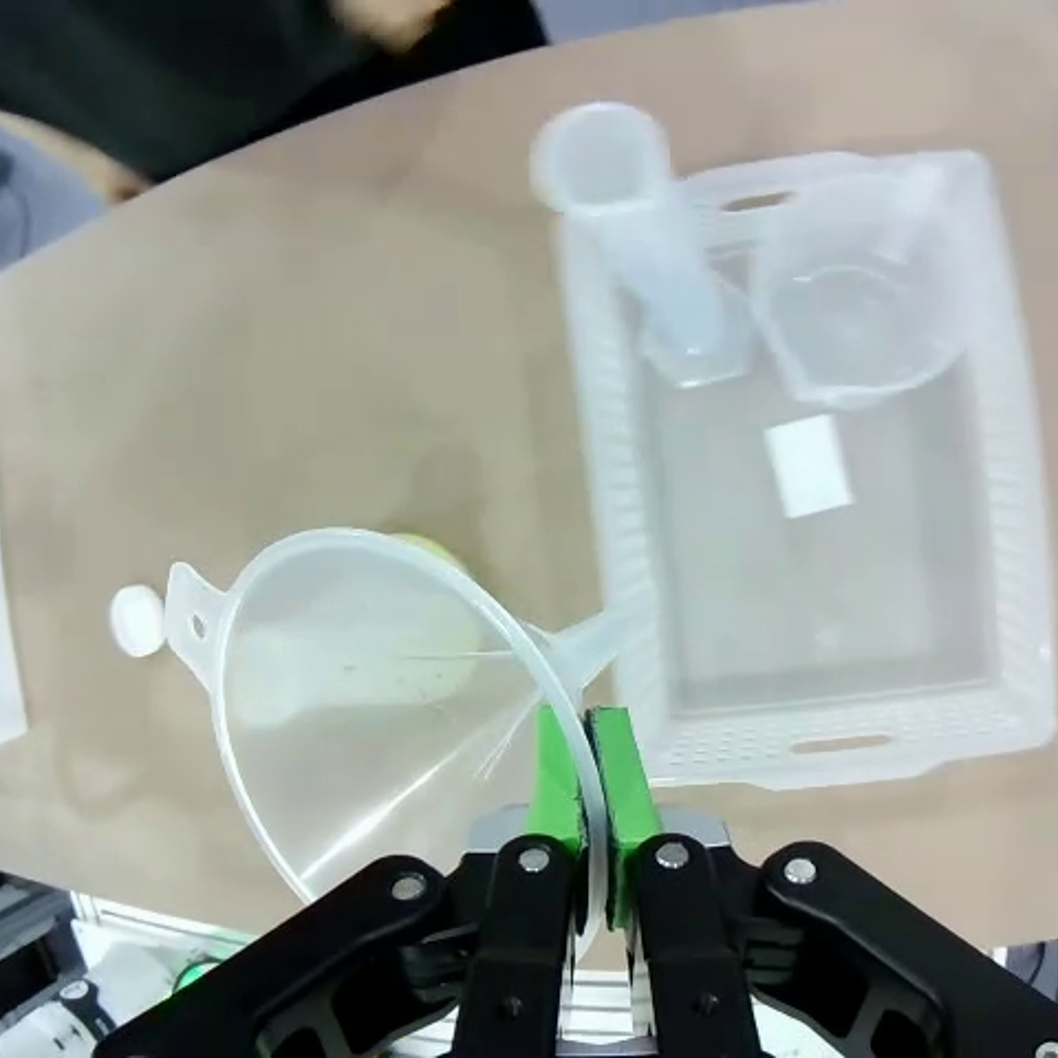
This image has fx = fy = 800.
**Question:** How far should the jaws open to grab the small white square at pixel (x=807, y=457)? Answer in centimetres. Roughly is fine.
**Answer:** Roughly 4 centimetres

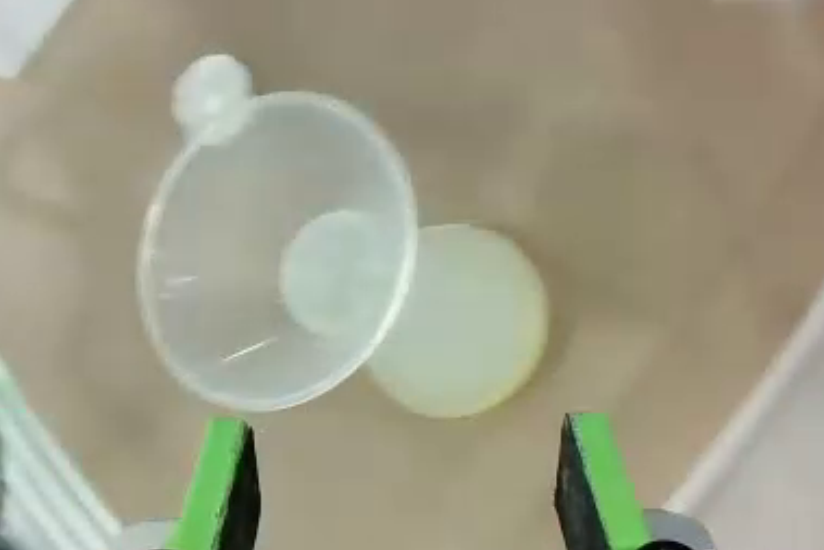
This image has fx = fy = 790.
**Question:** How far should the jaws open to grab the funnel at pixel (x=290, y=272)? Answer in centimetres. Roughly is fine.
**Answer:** Roughly 8 centimetres

